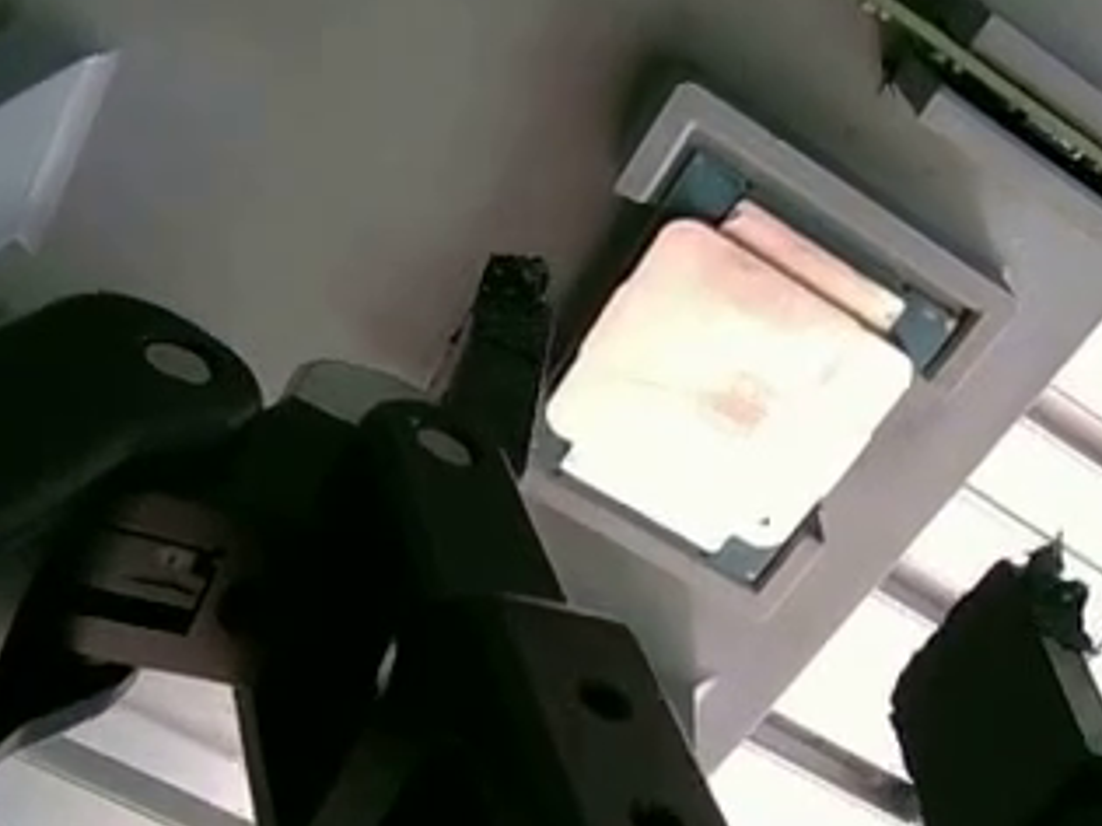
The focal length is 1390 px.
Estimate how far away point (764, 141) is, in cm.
18.4
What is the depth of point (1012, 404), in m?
0.22
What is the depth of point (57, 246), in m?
0.21
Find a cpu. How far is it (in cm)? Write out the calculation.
Pixel: (729, 379)
Edges: (596, 324), (838, 479)
Size in the image = sqrt((838 - 596)^2 + (479 - 324)^2) = 287 px
Real size: about 4.2 cm
Distance = focal length * real size / size in the image = 1390 * 4.2 / 287 = 20.3 cm
